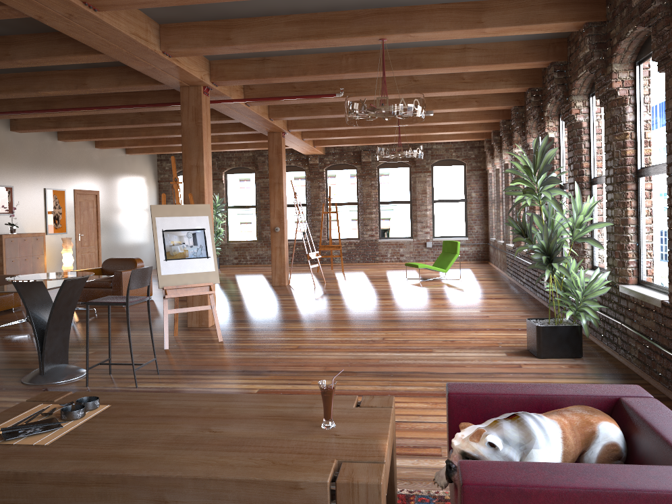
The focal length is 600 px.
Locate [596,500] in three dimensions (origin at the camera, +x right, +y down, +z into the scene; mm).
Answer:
(739, 705, 1727)

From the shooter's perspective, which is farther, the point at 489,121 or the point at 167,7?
the point at 489,121

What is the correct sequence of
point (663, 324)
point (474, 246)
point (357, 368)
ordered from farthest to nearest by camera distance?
point (474, 246) > point (357, 368) > point (663, 324)

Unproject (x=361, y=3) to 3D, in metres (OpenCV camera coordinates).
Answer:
(0.24, -2.35, 5.54)

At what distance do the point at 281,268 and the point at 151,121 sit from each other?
3.73 m

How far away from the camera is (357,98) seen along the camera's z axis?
5.61 m

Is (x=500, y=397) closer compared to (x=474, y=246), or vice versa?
(x=500, y=397)

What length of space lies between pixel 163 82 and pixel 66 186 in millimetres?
6714

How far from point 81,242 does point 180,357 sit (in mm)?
8572

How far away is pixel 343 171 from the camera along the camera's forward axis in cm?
1675

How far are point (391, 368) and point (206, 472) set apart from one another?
3.56 metres

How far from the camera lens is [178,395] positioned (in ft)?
9.48

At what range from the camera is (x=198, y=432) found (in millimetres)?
2388

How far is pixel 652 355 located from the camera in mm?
4740

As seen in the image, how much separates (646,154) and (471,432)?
13.2ft

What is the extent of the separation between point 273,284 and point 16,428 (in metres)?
9.63

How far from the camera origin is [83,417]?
2.60 meters

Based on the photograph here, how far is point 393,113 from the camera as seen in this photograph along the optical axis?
5.51m

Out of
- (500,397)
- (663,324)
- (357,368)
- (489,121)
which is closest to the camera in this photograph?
(500,397)

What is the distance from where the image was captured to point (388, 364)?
18.3ft

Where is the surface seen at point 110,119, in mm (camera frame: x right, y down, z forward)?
(-4089, -2405, 10792)

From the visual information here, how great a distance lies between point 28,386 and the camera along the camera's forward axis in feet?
16.9

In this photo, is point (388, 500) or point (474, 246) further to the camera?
point (474, 246)
